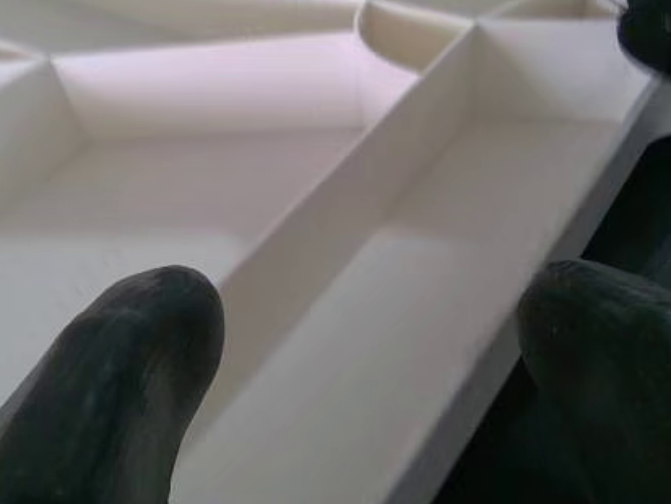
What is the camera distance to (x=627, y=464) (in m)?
0.073

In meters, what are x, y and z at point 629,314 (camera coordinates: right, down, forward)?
(0.033, 0.007, 0.074)

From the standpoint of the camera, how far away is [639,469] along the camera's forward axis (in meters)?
0.071

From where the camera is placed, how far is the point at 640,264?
167 millimetres

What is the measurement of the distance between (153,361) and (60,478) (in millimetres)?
20

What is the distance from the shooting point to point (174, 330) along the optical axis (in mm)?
81

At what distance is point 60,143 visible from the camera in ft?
0.646

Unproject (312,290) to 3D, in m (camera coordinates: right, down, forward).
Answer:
(-0.005, 0.008, 0.144)

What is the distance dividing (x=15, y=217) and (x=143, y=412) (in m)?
0.137

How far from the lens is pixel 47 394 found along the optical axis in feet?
0.201

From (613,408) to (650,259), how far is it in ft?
0.346

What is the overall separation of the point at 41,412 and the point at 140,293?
0.025 m

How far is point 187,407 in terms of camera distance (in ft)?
0.290

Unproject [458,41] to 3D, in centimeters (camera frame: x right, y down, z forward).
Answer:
(3.2, -5.4, 17.2)

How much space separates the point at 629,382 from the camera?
0.072 m

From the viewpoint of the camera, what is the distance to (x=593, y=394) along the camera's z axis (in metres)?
0.081
